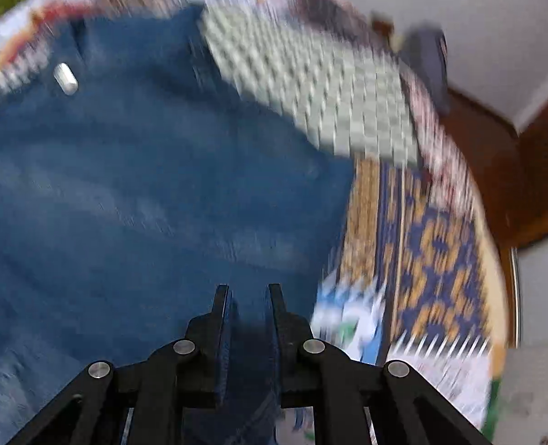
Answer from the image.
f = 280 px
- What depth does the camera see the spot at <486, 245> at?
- 0.225 meters
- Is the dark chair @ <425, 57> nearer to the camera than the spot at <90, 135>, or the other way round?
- the spot at <90, 135>
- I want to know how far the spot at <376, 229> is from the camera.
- 0.211 meters
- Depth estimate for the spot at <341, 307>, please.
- 0.187 meters
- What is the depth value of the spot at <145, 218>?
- 0.173 meters
